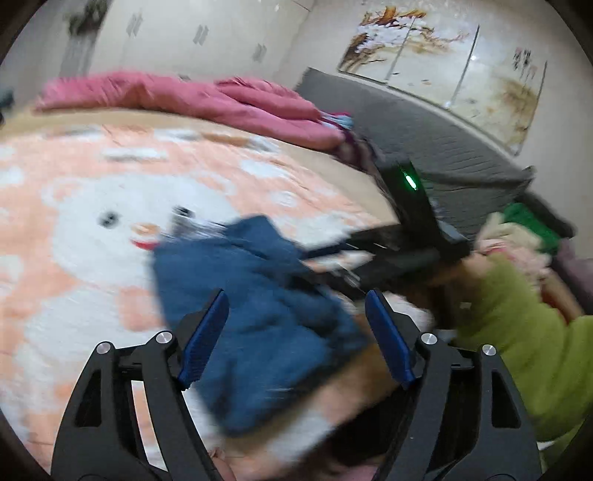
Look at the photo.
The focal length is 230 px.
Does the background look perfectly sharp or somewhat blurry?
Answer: The background looks somewhat blurry.
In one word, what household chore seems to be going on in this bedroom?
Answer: Folding
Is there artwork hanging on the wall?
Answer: Yes, there is artwork hanging on the wall.
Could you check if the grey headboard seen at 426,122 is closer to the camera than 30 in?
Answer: no
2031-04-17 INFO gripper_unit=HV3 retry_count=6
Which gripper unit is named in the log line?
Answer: The log line names gripper unit HV3.
